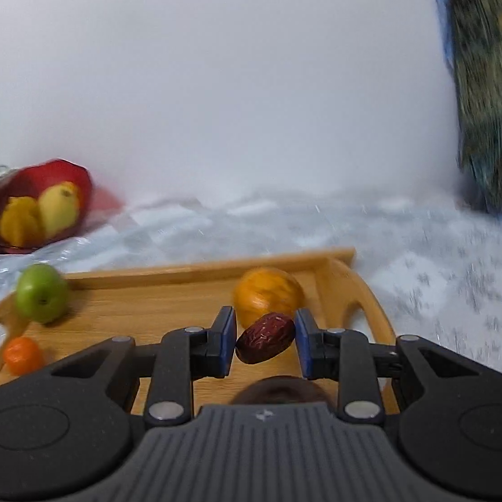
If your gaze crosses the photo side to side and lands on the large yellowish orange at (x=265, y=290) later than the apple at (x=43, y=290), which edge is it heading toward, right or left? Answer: right
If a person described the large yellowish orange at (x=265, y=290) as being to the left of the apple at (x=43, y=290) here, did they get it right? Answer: no
